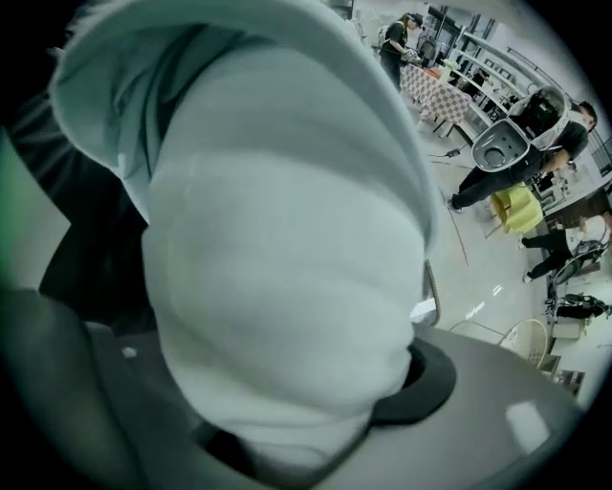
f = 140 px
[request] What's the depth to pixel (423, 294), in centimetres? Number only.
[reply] 34
